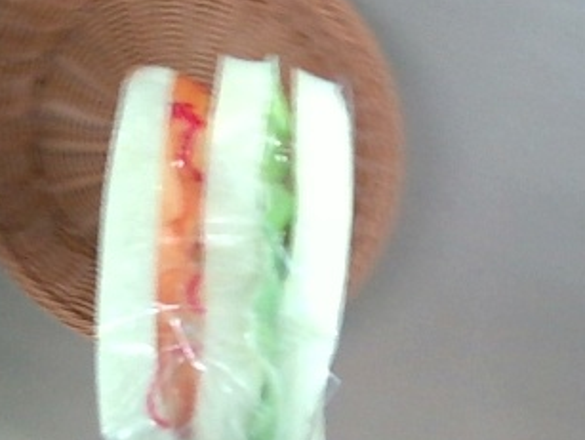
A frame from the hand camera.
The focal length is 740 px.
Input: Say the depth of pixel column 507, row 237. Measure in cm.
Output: 53.7 cm.
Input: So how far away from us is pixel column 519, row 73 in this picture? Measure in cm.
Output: 50.3 cm.
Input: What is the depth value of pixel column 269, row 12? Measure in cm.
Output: 48.9 cm.
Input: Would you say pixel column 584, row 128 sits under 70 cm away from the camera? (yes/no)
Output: Yes.
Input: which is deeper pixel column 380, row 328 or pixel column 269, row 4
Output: Pixel column 380, row 328.
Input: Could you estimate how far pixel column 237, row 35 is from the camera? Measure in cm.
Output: 49.6 cm.
